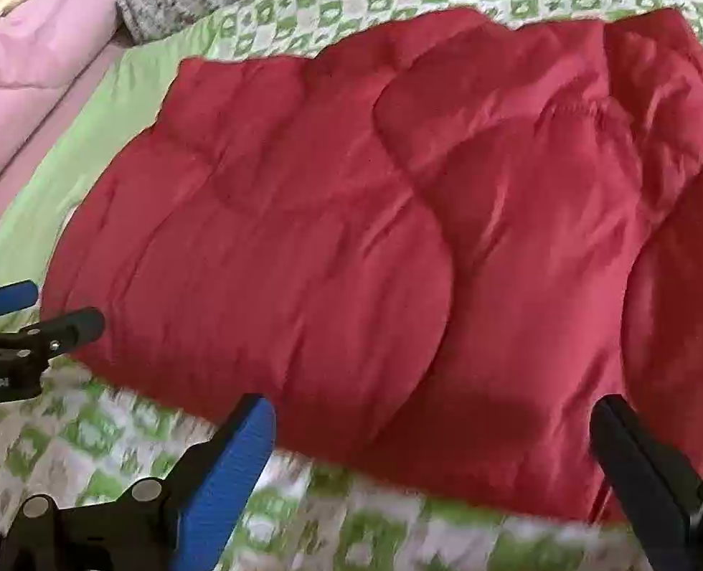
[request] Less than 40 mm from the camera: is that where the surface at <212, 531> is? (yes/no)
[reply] No
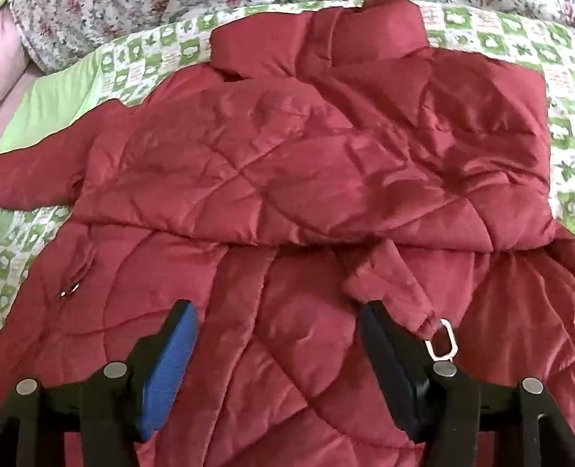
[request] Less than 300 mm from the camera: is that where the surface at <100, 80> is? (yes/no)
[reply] No
